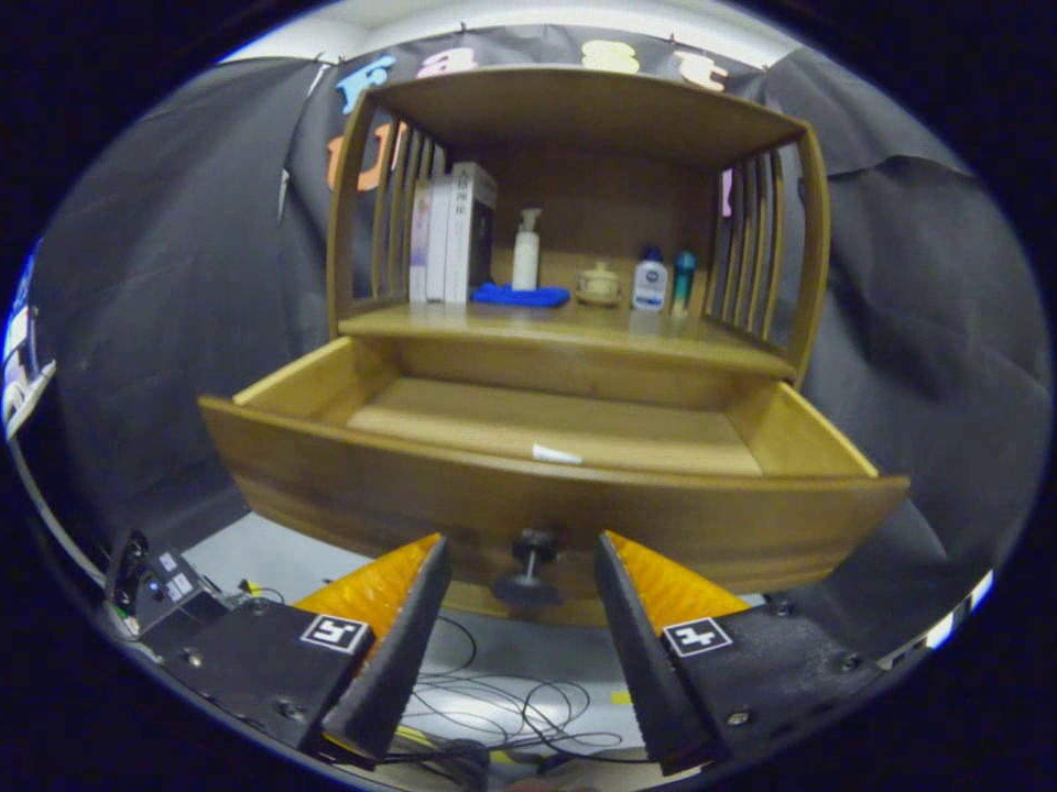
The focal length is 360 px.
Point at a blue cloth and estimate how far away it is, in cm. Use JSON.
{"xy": [545, 298], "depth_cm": 52.6}
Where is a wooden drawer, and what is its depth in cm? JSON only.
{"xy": [378, 438], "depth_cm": 14.7}
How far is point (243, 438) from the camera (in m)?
0.16
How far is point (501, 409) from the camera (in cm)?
44.1
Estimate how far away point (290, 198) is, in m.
0.74
